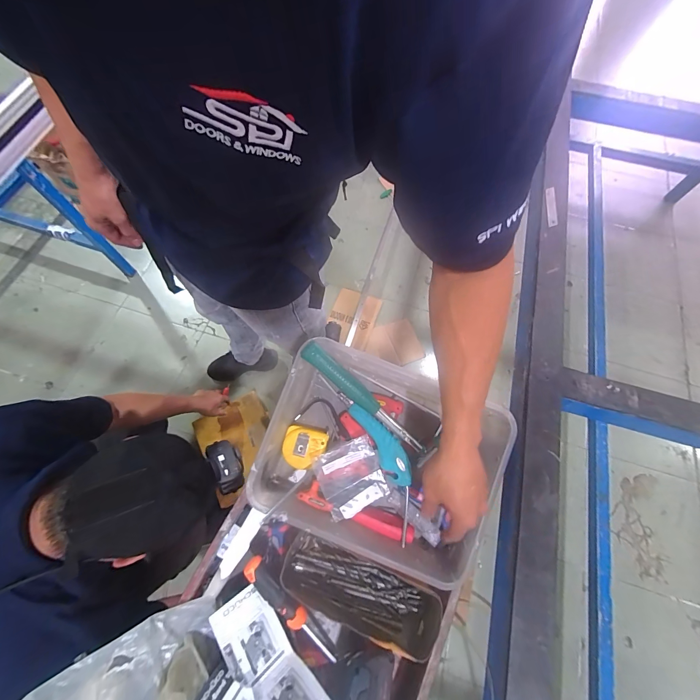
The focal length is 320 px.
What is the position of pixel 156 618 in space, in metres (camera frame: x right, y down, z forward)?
(-0.257, 0.357, 0.424)

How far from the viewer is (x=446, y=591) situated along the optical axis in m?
0.460

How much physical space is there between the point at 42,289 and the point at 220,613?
65.84 inches

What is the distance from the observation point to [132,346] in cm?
135.4

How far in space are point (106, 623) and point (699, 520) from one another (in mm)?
1805

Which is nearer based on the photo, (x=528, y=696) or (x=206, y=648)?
(x=528, y=696)

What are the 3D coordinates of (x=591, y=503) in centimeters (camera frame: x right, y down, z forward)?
(75.1, 47.7, 99.3)

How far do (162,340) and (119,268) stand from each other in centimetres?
40.6

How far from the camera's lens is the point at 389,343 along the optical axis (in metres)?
1.364

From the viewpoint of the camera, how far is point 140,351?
4.413ft

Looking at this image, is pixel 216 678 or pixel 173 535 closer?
pixel 216 678

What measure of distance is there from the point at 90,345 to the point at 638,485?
2214 mm

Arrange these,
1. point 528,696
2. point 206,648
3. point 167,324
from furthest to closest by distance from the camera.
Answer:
point 167,324, point 206,648, point 528,696

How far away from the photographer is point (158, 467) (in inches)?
18.79

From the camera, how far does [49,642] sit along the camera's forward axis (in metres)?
0.465

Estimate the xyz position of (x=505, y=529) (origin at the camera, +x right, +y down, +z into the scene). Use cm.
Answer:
(20.9, 24.2, 43.0)

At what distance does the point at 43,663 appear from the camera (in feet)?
1.483

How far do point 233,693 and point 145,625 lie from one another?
0.465 ft

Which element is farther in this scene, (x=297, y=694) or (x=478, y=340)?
(x=297, y=694)

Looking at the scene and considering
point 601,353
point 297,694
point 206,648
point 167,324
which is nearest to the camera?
point 297,694

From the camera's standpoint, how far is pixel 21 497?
18.71 inches

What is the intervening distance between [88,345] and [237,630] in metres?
1.372

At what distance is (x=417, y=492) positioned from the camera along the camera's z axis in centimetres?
51.8
